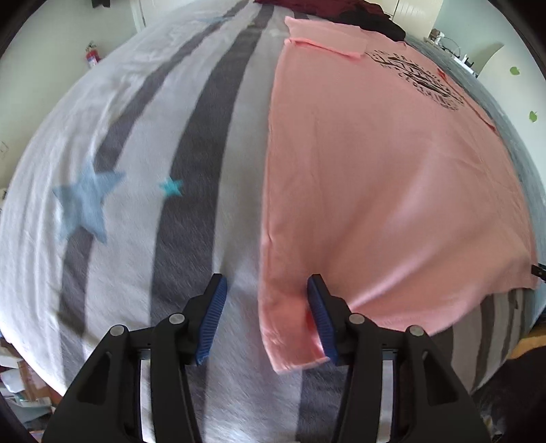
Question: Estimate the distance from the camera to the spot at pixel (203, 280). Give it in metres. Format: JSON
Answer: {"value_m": 0.117}

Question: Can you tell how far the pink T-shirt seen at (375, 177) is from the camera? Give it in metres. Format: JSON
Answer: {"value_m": 0.148}

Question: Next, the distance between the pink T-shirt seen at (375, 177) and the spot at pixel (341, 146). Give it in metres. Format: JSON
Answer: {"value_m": 0.038}

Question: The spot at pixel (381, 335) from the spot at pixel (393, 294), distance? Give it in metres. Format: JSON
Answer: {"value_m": 0.061}

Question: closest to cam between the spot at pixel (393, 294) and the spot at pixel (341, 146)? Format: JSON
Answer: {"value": "spot at pixel (393, 294)"}

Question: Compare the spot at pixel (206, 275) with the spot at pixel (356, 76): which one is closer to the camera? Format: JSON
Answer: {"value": "spot at pixel (206, 275)"}

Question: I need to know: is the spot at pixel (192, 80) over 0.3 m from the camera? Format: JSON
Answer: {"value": false}

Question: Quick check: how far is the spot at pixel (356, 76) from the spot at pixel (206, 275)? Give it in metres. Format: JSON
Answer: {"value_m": 0.283}

